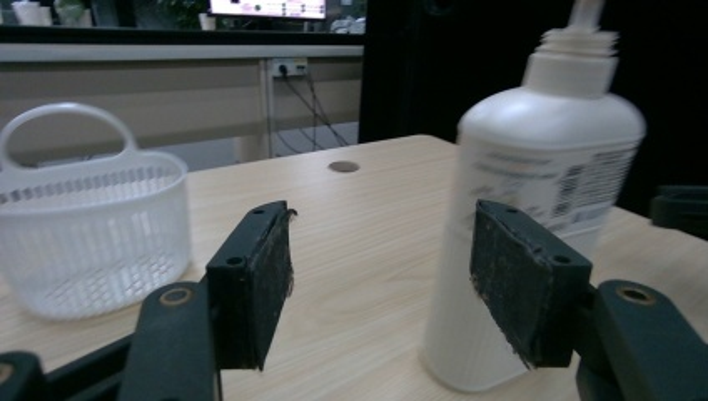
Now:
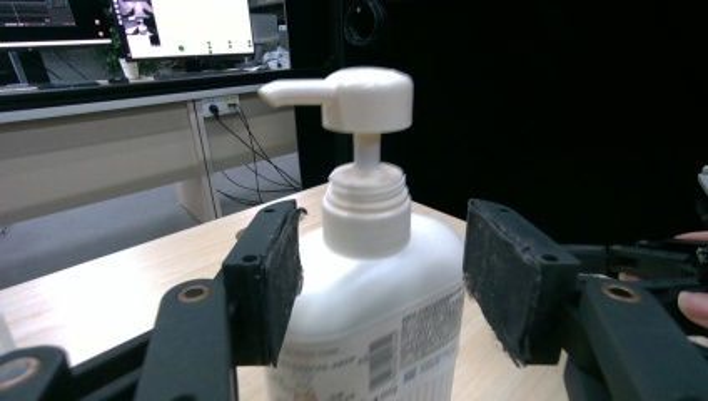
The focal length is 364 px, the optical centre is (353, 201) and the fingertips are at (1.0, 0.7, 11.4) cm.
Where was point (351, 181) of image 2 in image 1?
[573, 32]
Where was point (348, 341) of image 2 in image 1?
[559, 156]
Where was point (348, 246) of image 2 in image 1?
[559, 87]
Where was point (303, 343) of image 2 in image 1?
[524, 148]
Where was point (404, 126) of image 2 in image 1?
out of view
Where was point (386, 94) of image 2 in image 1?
out of view
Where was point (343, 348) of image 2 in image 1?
[554, 161]
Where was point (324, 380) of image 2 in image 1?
[527, 187]
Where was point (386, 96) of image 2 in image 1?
out of view
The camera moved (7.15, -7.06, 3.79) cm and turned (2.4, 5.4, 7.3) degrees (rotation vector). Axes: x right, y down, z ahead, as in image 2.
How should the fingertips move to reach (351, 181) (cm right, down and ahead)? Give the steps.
In image 1: (573, 32)
Lens distortion: small
With the camera's turn undone = (573, 32) rotated by (-2.4, -5.4, -7.3) degrees = (505, 35)
Parallax in x = 505 - 351 = 154 px
Pixels from centre = 505 - 353 = 152 px
Depth = (focal length × move right - pixels from centre × move ahead) / parallax = (364 × 7.15 - 152 × 3.79) / 154 = (2602.6 - 576.08) / 154 = 2026.52 / 154 = 13.2 cm
Right of the camera = (x - centre x) × depth / focal length = (351 - 353) × 13.2 / 364 = -0.1 cm
Down from the camera = (y - centre y) × depth / focal length = (181 - 201) × 13.2 / 364 = -0.7 cm
Offset = (right, down, depth) - fingertips = (-0.1, -0.7, 13.2) - (1.0, 0.7, 11.4) = (-1.1, -1.4, 1.8) cm
Between the fingers? no
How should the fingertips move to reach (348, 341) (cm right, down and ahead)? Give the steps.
In image 1: (559, 156)
Lens distortion: small
With the camera's turn undone = (559, 156) rotated by (-2.4, -5.4, -7.3) degrees = (509, 151)
Parallax in y = 151 - 341 = -190 px
Pixels from centre = 151 - 201 = -50 px
Depth = (focal length × move down - pixels from centre × move ahead) / parallax = (364 × (-7.06) - (-50) × 3.79) / (-190) = (-2569.84 - (-189.5)) / (-190) = -2380.34 / (-190) = 12.5 cm
Right of the camera = (x - centre x) × depth / focal length = (348 - 353) × 12.5 / 364 = -0.2 cm
Down from the camera = (y - centre y) × depth / focal length = (341 - 201) × 12.5 / 364 = 4.8 cm
Offset = (right, down, depth) - fingertips = (-0.2, 4.8, 12.5) - (1.0, 0.7, 11.4) = (-1.2, 4.1, 1.1) cm
Between the fingers? no
